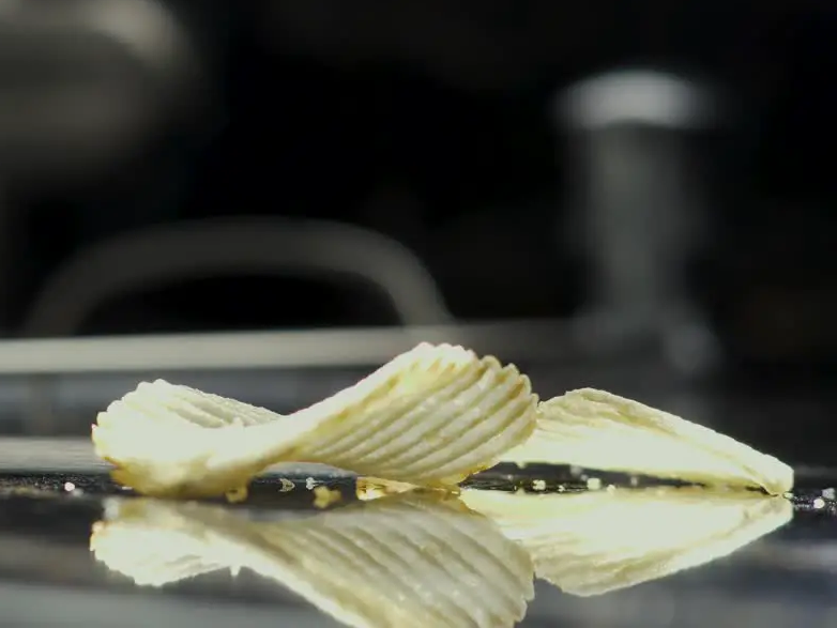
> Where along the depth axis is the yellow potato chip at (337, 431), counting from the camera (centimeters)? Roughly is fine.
About 26 cm
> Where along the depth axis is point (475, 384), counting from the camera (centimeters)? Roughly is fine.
About 26 cm
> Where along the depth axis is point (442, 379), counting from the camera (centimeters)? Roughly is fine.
About 26 cm
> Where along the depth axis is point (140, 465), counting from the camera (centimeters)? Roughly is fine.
About 26 cm
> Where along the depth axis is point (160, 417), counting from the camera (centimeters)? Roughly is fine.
About 27 cm
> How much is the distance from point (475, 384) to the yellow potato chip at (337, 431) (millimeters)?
About 18 mm
